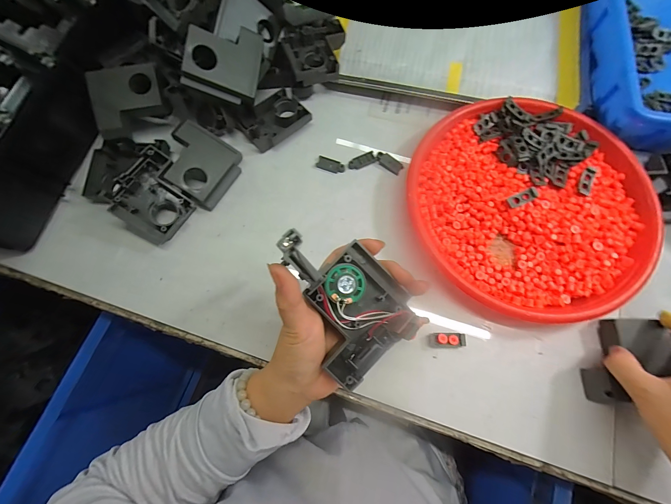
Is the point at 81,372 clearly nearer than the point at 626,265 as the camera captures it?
No

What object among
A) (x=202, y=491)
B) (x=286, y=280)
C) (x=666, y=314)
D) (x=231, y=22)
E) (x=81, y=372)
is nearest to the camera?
(x=286, y=280)

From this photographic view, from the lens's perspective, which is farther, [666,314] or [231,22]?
[231,22]

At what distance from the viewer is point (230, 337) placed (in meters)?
0.298

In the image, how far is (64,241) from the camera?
1.152 feet

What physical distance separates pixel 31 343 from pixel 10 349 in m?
0.034

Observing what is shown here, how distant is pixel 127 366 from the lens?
43.4 centimetres

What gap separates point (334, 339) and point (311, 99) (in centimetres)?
31.4

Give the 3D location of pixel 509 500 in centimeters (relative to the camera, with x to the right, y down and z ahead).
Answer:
(19.5, 27.9, 32.4)

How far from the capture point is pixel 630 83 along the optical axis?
1.028 ft

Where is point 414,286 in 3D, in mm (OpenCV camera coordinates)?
(59, 25, 215)

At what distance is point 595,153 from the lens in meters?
0.335

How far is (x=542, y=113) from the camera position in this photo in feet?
1.108

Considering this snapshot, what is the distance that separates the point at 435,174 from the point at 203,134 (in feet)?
0.874

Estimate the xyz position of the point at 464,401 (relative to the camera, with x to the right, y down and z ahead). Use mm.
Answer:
(125, 145, 281)

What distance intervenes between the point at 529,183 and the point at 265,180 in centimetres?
30.2

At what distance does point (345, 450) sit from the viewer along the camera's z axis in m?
0.233

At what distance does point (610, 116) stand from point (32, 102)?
0.642 meters

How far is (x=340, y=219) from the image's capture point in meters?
0.337

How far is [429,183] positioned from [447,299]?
0.129 meters

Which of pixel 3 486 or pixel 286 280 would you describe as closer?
pixel 286 280

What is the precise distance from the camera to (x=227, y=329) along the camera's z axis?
11.76 inches

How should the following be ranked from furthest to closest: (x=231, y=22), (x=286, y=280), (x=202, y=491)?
(x=231, y=22)
(x=202, y=491)
(x=286, y=280)
